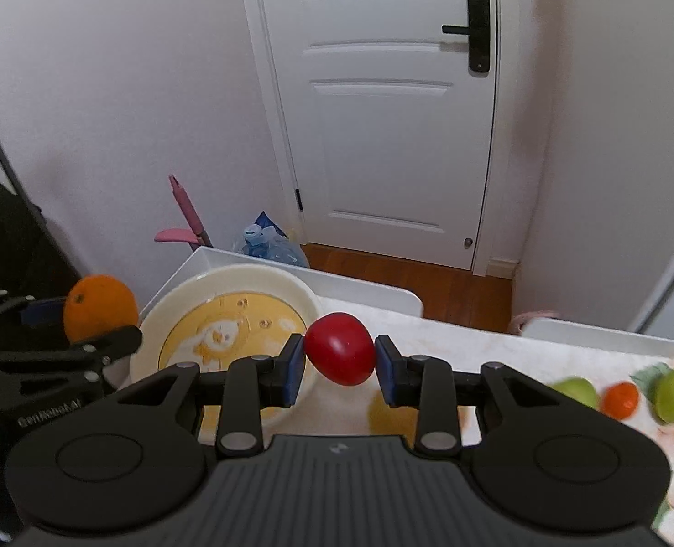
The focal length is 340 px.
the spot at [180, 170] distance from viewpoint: 35 inches
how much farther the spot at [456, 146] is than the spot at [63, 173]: 19 inches
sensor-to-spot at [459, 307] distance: 51 inches
